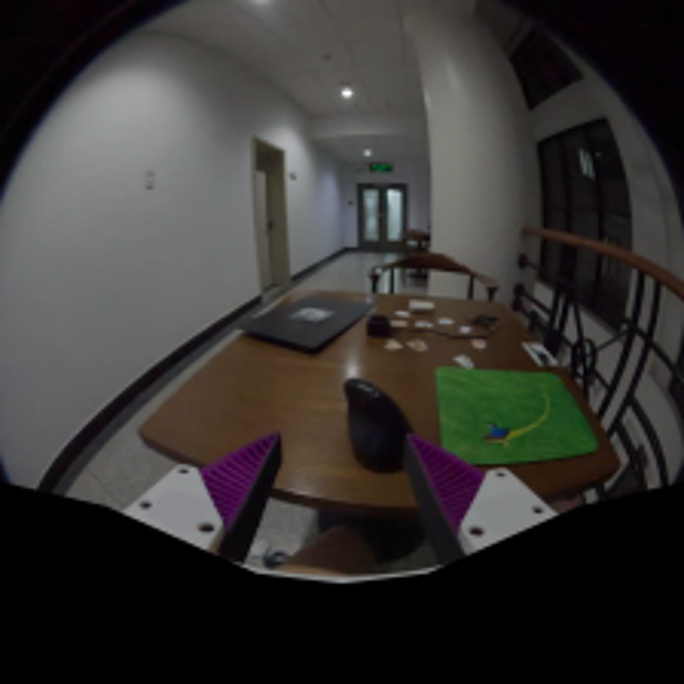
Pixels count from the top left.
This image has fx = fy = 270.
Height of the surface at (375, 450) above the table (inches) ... 1.2
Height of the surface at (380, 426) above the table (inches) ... 1.9
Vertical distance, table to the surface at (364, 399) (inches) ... 2.6
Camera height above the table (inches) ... 9.1
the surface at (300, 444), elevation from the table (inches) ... 0.0
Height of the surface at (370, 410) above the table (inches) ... 2.3
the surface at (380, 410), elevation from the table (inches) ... 2.4
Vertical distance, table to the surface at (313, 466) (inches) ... 0.0
